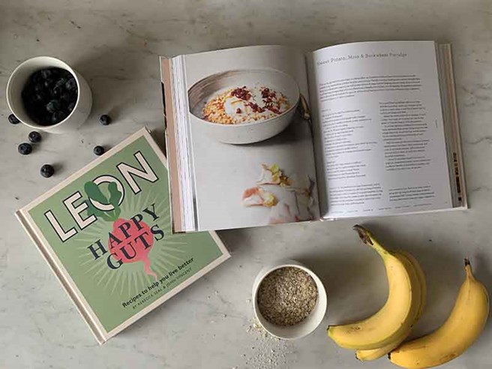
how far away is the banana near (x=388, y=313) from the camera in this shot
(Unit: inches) 43.9
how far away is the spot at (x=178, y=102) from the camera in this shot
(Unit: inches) 43.1
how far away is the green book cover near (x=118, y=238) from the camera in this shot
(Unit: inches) 44.7
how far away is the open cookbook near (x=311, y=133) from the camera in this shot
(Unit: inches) 43.1
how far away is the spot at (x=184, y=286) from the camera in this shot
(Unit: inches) 44.6
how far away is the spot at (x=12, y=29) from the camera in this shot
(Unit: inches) 45.4
